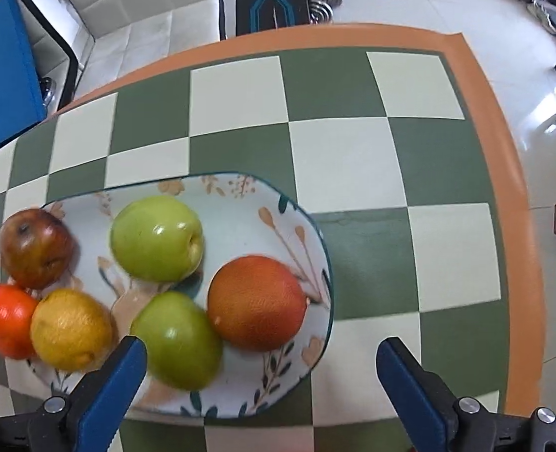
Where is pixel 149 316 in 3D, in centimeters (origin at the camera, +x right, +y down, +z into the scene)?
(-7.2, 5.0, 15.8)

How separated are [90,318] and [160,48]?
2.458ft

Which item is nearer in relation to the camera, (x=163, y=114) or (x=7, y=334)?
(x=7, y=334)

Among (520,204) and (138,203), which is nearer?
(138,203)

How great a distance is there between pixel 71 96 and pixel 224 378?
939 mm

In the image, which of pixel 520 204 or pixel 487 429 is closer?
pixel 487 429

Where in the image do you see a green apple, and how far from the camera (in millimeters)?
(178, 340), 154 millimeters

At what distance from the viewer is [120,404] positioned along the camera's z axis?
0.257ft

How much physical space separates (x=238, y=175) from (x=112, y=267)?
0.123 m

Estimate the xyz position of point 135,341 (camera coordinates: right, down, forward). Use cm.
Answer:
(-5.3, 4.2, 10.0)

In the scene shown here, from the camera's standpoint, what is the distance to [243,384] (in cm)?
18.2

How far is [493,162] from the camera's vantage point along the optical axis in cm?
21.6

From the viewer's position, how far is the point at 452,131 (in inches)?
8.85

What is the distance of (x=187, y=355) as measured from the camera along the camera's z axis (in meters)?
0.154

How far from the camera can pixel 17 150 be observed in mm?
268

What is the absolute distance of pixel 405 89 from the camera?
23.6cm

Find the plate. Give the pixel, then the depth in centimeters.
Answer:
(222, 410), 16.8 centimeters

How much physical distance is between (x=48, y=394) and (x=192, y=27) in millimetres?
833

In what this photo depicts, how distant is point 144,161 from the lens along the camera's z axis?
0.241m
